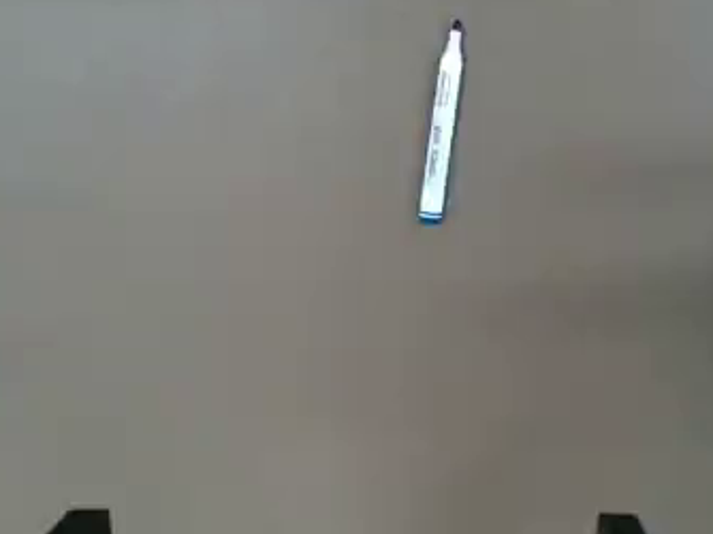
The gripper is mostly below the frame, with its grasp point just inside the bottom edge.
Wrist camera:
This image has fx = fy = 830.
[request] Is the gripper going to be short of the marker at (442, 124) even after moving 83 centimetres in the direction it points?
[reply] no
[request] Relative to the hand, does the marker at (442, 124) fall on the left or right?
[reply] right
